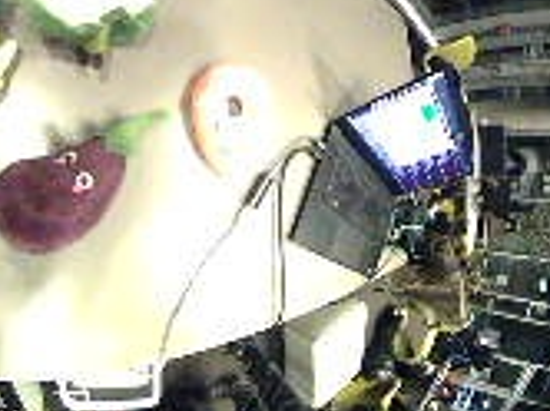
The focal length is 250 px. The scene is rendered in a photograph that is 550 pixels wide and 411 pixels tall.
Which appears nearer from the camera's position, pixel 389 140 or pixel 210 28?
pixel 210 28

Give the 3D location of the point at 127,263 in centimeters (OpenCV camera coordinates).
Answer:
(-17.8, 7.3, 26.7)

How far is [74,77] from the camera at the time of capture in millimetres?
203

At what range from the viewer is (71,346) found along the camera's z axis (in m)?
0.22

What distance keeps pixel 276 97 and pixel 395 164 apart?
1.130 ft

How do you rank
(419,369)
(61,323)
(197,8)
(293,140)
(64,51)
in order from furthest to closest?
(419,369) → (293,140) → (197,8) → (61,323) → (64,51)

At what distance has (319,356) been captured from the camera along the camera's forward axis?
1.17 m

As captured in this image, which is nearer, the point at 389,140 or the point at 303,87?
the point at 303,87

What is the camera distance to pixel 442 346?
3121mm

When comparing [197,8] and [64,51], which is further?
[197,8]

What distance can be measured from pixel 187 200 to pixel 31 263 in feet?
0.69

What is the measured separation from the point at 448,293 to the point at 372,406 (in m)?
1.64

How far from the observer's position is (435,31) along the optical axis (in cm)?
230.8

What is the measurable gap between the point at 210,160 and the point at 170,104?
0.09 metres

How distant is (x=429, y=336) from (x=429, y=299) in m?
1.66

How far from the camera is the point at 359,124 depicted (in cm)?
47.4

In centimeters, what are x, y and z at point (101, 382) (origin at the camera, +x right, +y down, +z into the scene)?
(-65.2, 71.4, 69.0)

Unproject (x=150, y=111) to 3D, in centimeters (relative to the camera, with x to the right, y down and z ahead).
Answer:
(-15.0, -11.7, 26.9)

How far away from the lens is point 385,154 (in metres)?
0.54

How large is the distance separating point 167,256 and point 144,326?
0.339 feet

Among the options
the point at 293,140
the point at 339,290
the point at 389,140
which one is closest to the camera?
the point at 293,140

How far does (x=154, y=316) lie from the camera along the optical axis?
0.960 ft

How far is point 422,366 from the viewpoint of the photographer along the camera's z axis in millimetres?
2485
